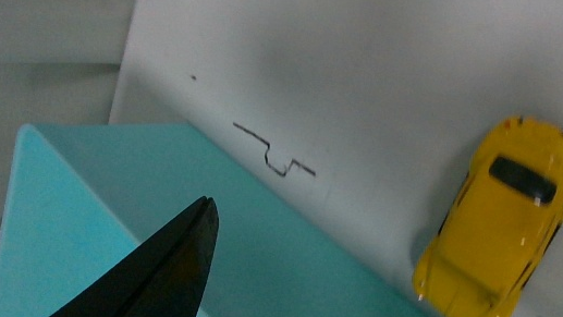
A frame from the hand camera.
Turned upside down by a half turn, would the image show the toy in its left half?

yes

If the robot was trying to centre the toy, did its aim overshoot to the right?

no

